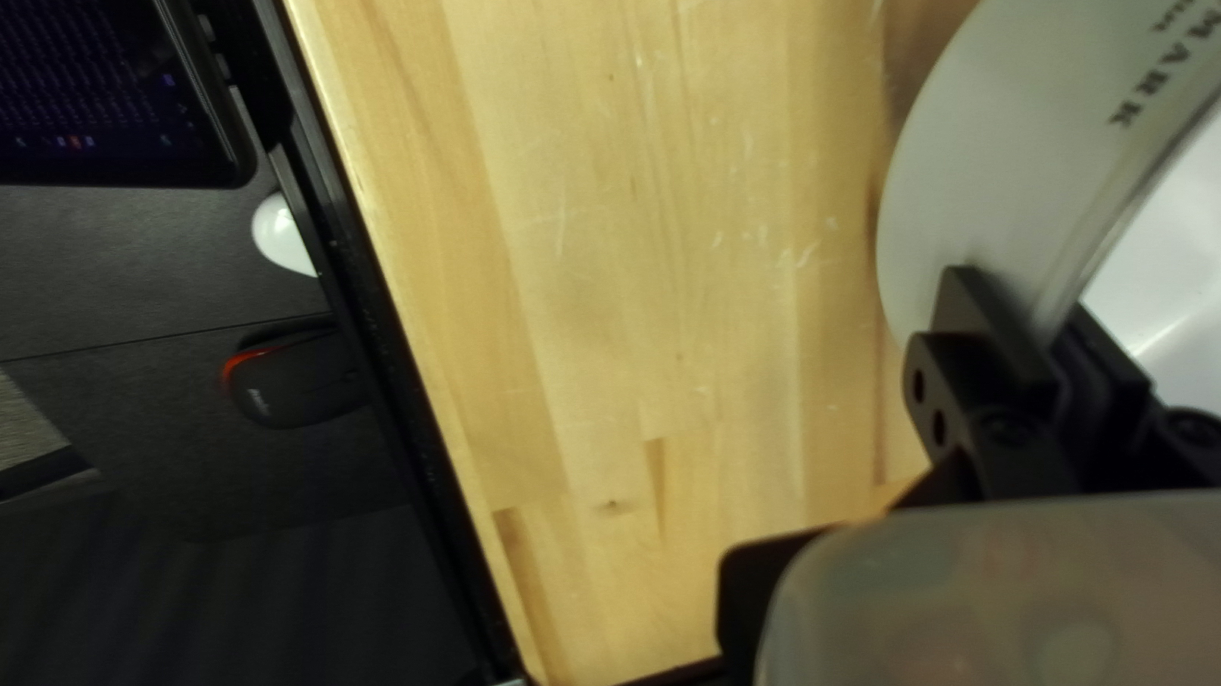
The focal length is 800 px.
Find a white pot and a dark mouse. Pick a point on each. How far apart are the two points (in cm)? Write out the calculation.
White pot: pixel (994, 154), depth ≈ 14.9 cm
Dark mouse: pixel (295, 381), depth ≈ 51.5 cm
Difference in the image plane ≈ 30.6 cm
Depth difference = 51.5 - 14.9 = 36.6 cm
Total distance = √(difference in the image plane² + depth difference²) = √(30.6² + 36.6²) = 47.7 cm
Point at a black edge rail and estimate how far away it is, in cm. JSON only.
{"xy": [404, 442], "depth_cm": 32.0}
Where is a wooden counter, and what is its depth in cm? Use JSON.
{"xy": [676, 244], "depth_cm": 29.9}
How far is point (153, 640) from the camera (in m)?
1.002
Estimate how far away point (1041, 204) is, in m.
0.135
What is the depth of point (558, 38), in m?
0.252
